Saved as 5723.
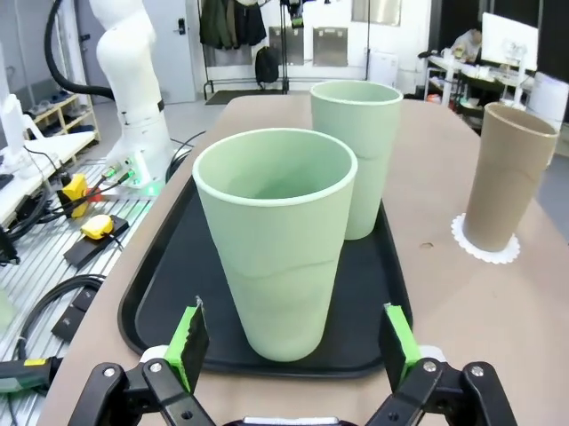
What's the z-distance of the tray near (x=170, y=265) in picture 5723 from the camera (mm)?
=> 327
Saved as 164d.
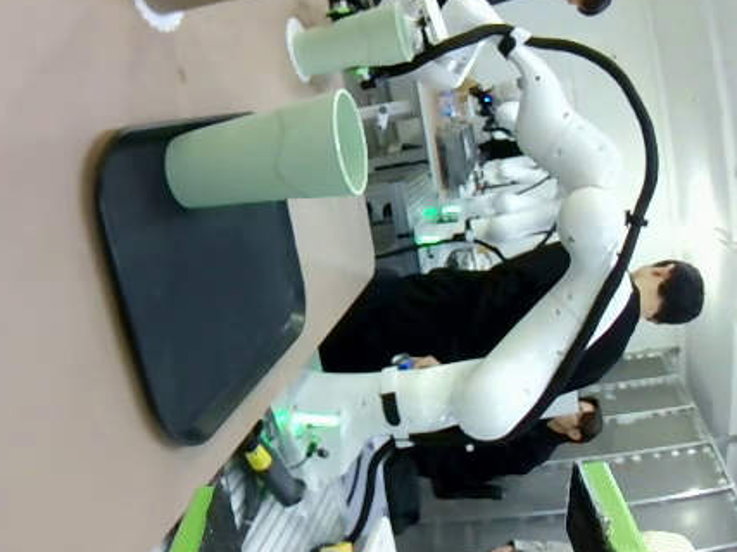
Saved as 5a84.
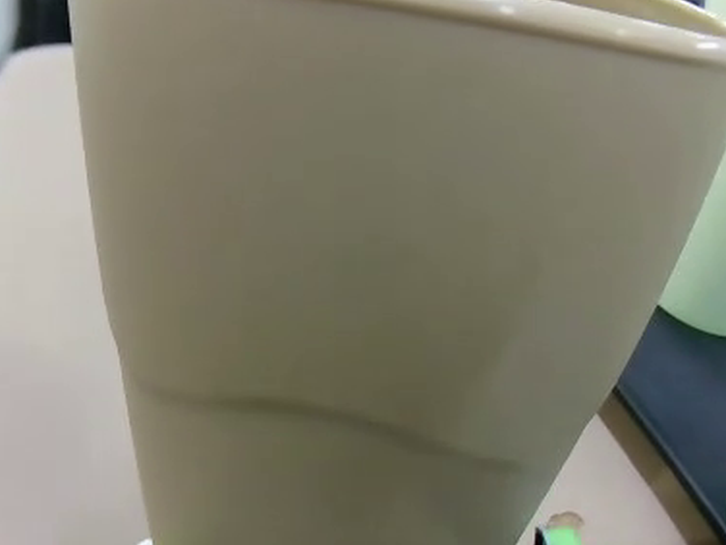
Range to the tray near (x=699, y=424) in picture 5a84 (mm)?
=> 258
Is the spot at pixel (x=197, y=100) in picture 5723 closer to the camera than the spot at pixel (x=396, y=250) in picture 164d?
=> No.
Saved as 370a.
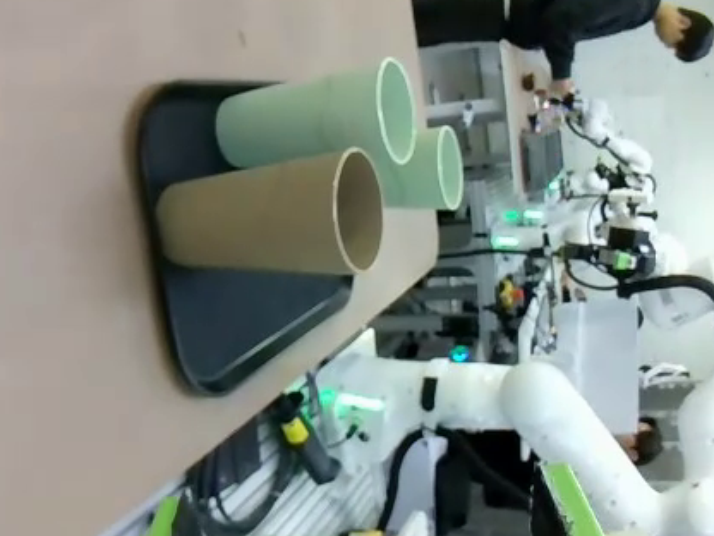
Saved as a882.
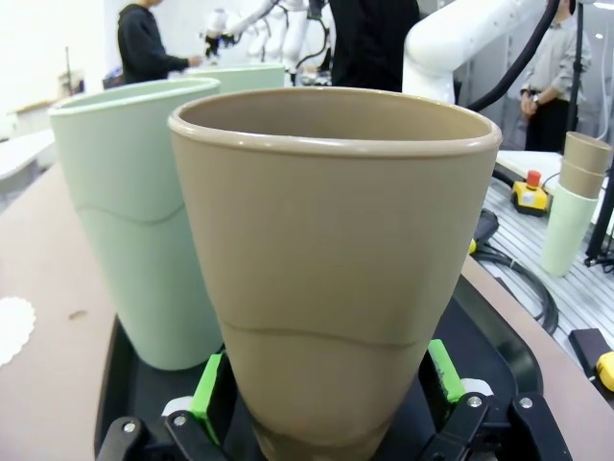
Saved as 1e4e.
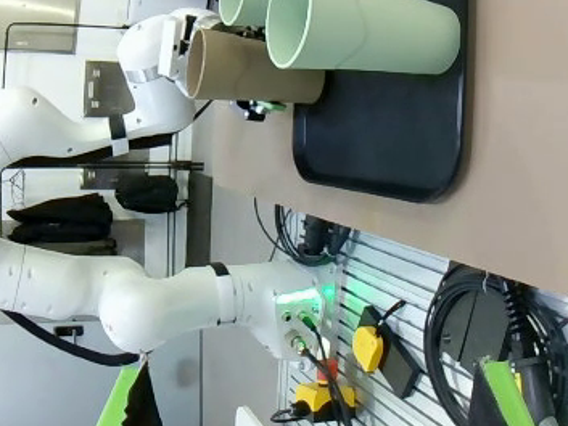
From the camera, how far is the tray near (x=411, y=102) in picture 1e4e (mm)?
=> 562
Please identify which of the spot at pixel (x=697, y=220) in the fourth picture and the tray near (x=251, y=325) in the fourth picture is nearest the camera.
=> tray near (x=251, y=325) in the fourth picture
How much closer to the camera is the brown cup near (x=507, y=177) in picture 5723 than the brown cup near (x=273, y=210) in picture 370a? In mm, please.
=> 142
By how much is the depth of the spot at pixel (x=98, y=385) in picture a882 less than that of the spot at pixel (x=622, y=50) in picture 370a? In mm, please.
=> 4500
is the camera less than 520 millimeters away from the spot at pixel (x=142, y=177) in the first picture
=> No.
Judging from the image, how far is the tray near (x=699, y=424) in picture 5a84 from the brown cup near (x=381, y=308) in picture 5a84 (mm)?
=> 243
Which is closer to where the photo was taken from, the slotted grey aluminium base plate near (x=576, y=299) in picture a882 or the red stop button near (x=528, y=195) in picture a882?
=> slotted grey aluminium base plate
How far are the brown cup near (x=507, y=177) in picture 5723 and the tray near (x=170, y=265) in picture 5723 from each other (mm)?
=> 362
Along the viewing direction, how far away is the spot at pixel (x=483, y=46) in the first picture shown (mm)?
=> 1995
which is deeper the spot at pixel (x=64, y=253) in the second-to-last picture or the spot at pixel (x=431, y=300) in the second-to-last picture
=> spot at pixel (x=64, y=253) in the second-to-last picture
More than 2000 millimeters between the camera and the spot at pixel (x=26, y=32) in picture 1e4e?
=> Yes.
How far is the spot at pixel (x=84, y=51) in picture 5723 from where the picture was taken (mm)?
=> 3494
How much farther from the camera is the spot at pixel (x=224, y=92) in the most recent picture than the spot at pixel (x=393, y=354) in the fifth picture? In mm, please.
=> 580
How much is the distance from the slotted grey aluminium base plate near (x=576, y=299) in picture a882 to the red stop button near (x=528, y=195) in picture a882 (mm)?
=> 338
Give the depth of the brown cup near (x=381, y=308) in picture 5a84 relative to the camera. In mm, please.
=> 64
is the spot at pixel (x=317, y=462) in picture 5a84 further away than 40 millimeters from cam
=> Yes.
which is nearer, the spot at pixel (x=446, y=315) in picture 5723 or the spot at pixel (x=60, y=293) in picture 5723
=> spot at pixel (x=446, y=315) in picture 5723
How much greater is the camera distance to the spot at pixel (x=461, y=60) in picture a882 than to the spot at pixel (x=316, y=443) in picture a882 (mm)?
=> 416
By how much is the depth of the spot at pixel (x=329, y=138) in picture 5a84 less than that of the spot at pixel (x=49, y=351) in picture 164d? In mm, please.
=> 311
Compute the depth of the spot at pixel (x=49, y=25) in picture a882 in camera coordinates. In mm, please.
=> 2749
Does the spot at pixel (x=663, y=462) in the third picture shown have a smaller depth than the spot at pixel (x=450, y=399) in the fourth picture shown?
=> Yes.
